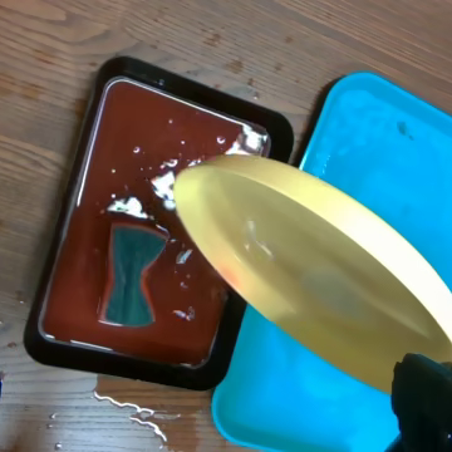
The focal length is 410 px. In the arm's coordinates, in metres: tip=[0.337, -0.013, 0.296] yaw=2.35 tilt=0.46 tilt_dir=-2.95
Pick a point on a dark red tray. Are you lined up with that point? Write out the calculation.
Dark red tray: pixel (77, 251)
Where the gripper would land: (112, 240)
Offset right in the picture ≈ -0.032 m
Offset up in the picture ≈ -0.011 m
Picture right, in the arm's axes = (cos(yaw), sin(yaw)) = (cos(2.35), sin(2.35)) = (-0.703, 0.711)
Picture up, in the arm's axes = (-sin(yaw), cos(yaw)) = (-0.711, -0.703)
Move = offset right × picture right + offset up × picture up = -0.032 × (-0.703, 0.711) + (-0.011) × (-0.711, -0.703) = (0.030, -0.015) m
Target = tip + move = (0.337, -0.013) + (0.030, -0.015) = (0.367, -0.028) m
Distance to move = √(0.030² + (-0.015)²) = 0.034 m
Lined up (within 0.02 m)? 0.034 ≥ 0.02, so no
